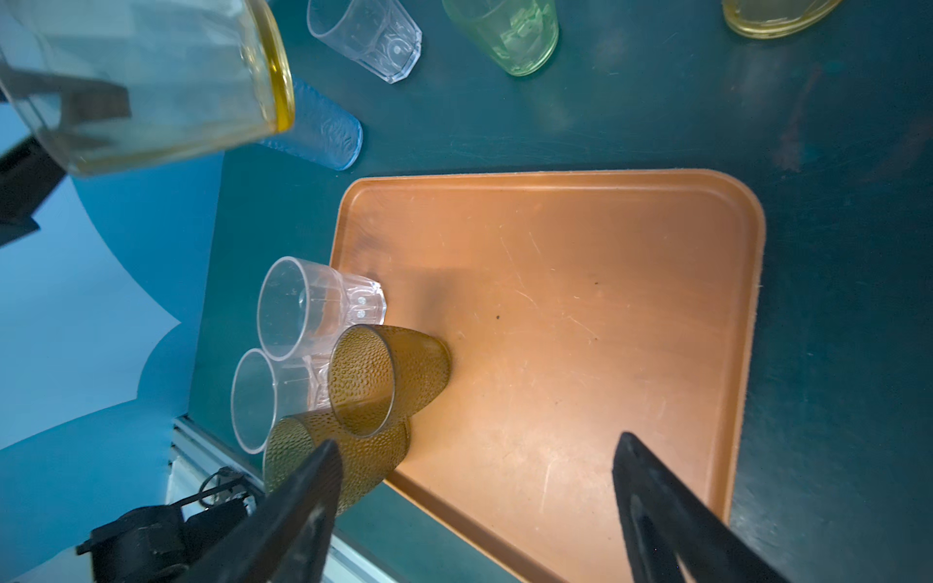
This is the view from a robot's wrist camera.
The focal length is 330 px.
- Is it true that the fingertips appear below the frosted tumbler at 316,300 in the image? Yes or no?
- Yes.
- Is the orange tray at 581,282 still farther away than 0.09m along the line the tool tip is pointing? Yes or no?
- Yes.
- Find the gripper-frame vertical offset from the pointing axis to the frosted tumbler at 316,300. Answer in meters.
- Down: 0.057m.
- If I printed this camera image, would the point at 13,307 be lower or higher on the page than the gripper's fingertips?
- Higher.
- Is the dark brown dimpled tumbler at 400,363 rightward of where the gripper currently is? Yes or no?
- No.
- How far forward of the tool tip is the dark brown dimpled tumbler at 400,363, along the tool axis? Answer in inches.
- Roughly 4.3in.
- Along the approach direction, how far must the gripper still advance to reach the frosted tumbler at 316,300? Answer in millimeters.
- Roughly 169mm.
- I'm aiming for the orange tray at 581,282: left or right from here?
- Right.
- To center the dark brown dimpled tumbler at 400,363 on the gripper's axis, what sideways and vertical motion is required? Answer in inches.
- Left: 1.7in; down: 2.6in.
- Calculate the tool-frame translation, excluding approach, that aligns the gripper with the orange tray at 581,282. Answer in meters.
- Right: 0.083m; down: 0.028m.
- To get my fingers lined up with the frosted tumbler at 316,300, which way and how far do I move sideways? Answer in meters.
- Left: 0.123m.
